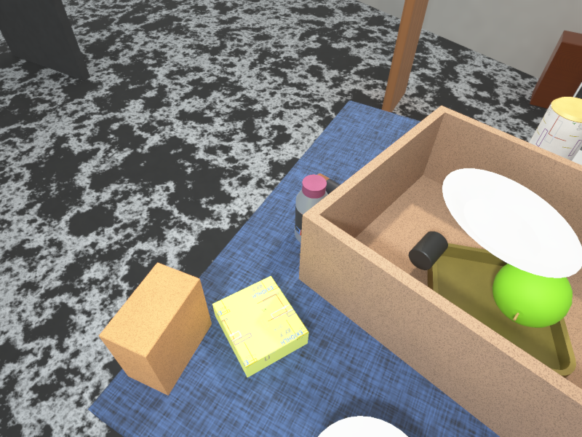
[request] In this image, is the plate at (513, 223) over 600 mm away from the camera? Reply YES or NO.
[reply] NO
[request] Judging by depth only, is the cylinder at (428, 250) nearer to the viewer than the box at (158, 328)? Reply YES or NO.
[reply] NO
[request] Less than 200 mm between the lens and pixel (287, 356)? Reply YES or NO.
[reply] NO
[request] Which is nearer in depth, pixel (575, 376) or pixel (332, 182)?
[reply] pixel (575, 376)
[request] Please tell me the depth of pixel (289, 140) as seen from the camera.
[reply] 2277 mm
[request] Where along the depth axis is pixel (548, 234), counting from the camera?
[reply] 465 mm
